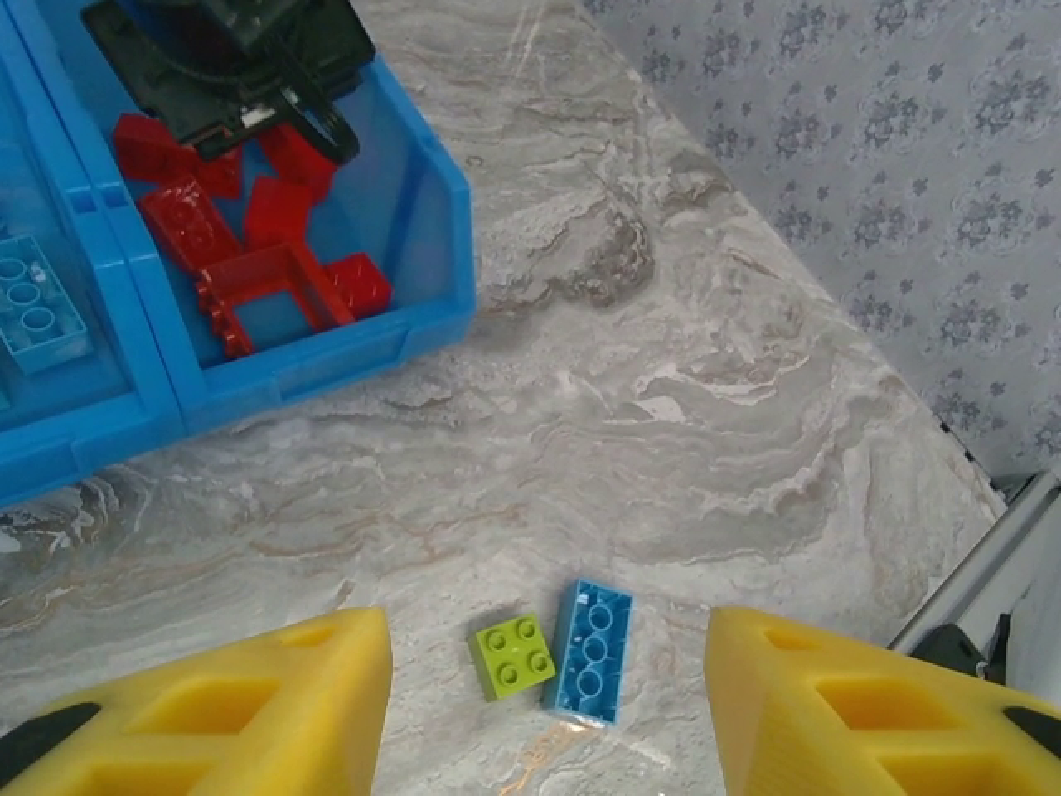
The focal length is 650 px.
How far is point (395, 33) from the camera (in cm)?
53.3
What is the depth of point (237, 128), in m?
0.288
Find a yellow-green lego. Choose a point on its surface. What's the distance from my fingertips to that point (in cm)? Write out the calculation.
Where the fingertips would meet: pixel (547, 643), depth ≈ 9.3 cm
Yellow-green lego: pixel (509, 650), depth ≈ 30.9 cm
Forward = object depth - fingertip depth = 30.9 - 9.3 = 21.6 cm
Right of the fingertips ≈ -1.5 cm
Down from the fingertips ≈ 8.5 cm
Total distance = √(forward² + right² + down²) = √(21.6² + (-1.5)² + 8.5²) = 23.3 cm
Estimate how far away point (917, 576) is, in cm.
44.0
